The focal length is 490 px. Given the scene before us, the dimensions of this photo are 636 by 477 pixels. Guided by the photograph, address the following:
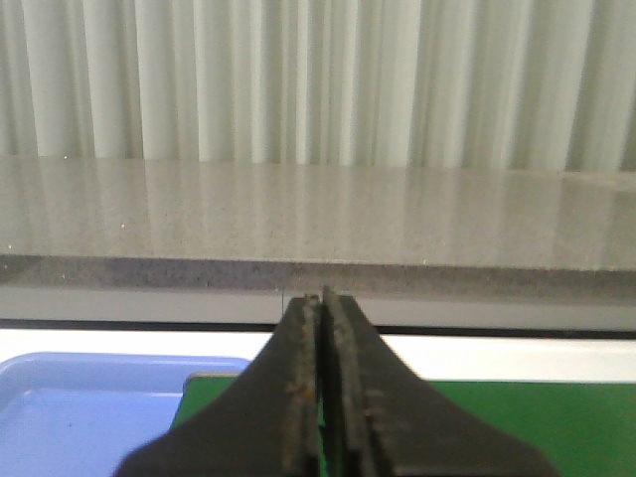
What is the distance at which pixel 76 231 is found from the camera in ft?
2.156

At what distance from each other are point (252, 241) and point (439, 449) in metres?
0.584

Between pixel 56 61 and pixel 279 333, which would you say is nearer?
pixel 279 333

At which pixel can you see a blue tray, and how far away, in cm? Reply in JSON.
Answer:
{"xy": [90, 407], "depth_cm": 45.6}

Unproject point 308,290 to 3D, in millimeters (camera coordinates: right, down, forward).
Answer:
(-13, 90, 593)

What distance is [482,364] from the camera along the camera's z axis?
54.0 centimetres

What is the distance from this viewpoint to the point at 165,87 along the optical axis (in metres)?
1.046

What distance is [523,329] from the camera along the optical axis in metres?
0.614

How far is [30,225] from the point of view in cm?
67.5

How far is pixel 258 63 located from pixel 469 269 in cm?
66.1

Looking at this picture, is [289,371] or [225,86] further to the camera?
[225,86]

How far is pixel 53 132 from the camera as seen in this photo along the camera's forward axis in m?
1.065

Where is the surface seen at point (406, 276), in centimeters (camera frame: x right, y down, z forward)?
(10.6, 7.2, 58.5)

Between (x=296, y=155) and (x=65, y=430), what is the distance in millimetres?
752

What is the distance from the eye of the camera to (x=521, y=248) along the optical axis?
2.076 feet

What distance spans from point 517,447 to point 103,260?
583mm

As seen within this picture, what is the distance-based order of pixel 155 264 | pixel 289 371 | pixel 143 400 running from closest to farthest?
pixel 289 371
pixel 143 400
pixel 155 264

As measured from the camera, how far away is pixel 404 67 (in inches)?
39.90
